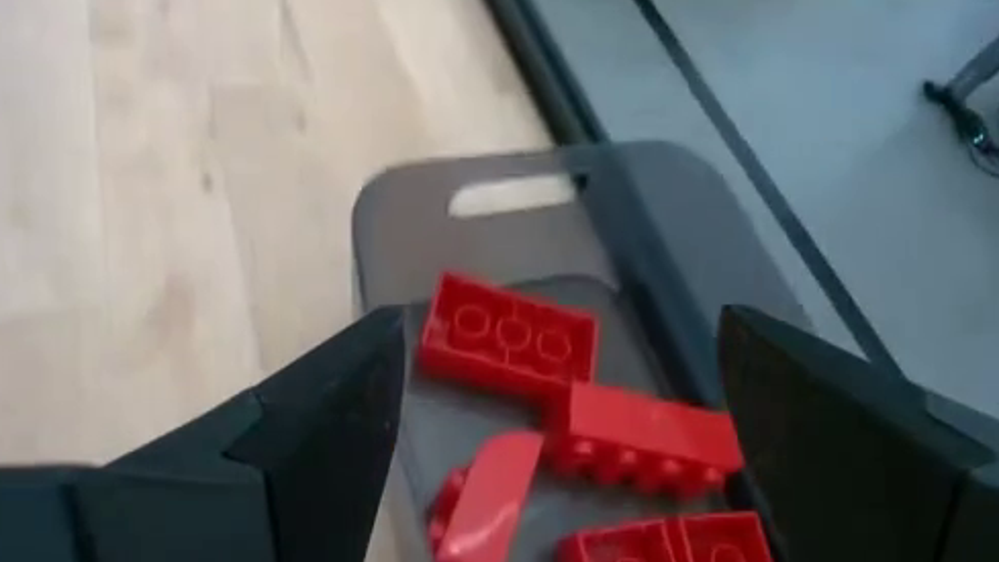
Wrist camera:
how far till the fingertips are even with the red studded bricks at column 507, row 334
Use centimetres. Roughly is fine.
12 centimetres
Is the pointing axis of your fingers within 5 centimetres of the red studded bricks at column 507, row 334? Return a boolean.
false
